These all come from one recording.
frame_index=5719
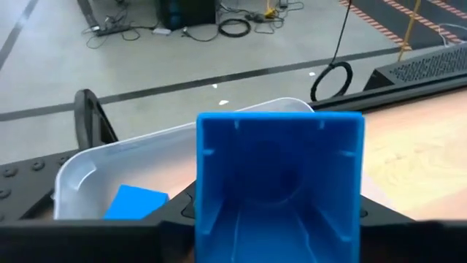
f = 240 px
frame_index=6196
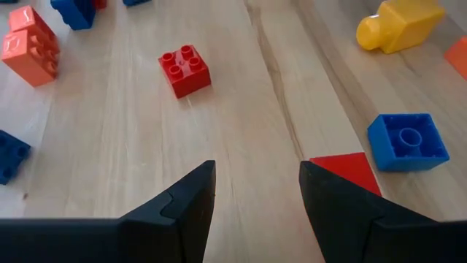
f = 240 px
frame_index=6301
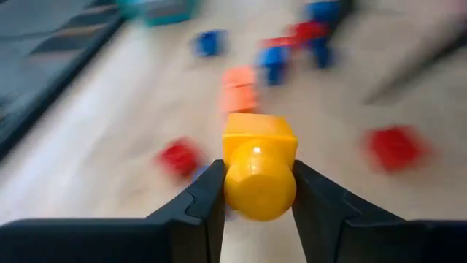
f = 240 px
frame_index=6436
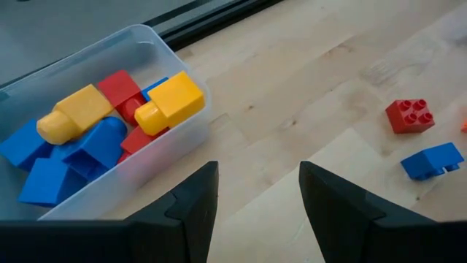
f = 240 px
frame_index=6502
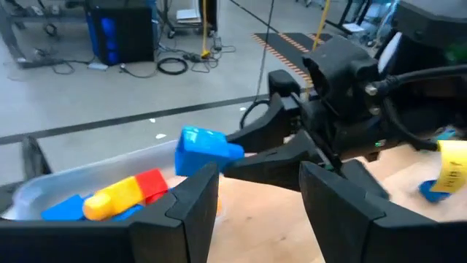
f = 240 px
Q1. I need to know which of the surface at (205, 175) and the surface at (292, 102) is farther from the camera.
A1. surface at (292, 102)

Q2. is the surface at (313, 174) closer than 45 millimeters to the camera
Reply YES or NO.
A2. NO

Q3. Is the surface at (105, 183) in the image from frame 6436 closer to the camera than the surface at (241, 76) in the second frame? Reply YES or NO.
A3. YES

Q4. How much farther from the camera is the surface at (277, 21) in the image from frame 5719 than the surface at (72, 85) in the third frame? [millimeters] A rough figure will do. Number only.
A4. 1872

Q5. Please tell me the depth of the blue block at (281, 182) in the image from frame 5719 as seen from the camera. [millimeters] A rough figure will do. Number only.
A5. 102

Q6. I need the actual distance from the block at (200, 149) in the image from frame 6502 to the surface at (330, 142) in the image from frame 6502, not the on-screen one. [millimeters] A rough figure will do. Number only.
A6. 107

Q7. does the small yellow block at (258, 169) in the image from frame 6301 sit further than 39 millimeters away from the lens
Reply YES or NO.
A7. YES

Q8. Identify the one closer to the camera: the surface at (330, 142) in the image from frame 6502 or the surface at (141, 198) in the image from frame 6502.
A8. surface at (330, 142) in the image from frame 6502

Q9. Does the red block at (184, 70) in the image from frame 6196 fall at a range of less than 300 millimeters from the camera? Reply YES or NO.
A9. YES

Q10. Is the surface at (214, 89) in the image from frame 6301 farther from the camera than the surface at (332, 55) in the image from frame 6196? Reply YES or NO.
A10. YES

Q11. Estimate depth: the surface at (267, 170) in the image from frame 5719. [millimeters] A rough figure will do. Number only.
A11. 100

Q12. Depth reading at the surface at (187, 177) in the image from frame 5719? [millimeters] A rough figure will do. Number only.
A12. 213

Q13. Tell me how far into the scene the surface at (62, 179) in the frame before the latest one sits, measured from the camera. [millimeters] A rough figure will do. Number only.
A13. 197

